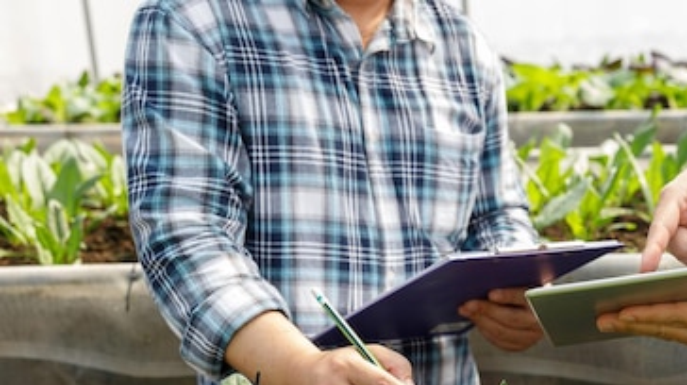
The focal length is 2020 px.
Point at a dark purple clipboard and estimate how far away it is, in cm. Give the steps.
Position in the image: (455, 289)
Opposite edges: (316, 342), (614, 240)
Apparent span = sqrt((614 - 316)**2 + (342 - 240)**2) = 315 px
Physical span ~ 26.7 cm
Distance = focal length * physical span / apparent span = 2020 * 26.7 / 315 = 171.2 cm
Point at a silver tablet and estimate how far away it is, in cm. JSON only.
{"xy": [619, 293], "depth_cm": 152.5}
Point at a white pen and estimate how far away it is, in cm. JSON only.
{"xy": [351, 336], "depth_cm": 154.2}
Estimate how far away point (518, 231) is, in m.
2.008
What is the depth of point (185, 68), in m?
1.765
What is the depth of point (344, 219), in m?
1.874
